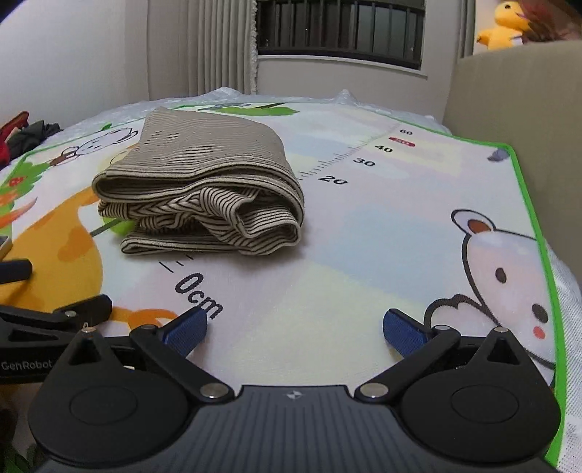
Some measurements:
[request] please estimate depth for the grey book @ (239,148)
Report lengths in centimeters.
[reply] Not visible.
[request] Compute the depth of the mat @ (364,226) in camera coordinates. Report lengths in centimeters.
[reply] 23.0 centimeters.
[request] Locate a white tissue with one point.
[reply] White tissue not visible.
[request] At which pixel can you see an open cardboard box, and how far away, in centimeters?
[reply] Open cardboard box not visible.
